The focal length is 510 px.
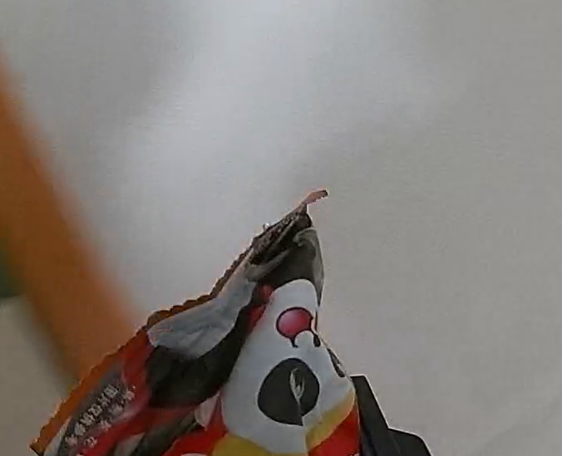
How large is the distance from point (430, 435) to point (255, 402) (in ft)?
0.319

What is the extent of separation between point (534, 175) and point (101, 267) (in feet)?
0.468

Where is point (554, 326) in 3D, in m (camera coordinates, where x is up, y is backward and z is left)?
(-0.030, -0.146, -0.088)

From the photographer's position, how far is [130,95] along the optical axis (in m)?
0.162

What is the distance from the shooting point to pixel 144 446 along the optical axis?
0.246 feet

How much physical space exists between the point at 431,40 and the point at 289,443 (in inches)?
5.11

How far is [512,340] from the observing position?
0.484 ft

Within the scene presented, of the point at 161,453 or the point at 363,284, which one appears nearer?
the point at 161,453

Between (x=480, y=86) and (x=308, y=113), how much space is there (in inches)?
2.19

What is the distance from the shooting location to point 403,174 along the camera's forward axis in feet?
0.499

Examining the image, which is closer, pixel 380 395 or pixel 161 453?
pixel 161 453

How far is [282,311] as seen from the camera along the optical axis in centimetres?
8.5

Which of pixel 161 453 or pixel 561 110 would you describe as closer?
pixel 161 453

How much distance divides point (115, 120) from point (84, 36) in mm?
35

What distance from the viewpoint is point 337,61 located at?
15.5cm

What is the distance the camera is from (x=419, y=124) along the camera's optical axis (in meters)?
0.152

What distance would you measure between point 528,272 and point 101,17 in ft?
0.547

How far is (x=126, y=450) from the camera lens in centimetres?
7.5

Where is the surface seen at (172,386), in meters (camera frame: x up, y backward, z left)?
(-0.026, -0.079, 0.017)

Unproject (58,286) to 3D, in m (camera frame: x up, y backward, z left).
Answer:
(-0.019, -0.164, 0.076)

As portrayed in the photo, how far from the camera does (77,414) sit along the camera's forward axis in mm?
80
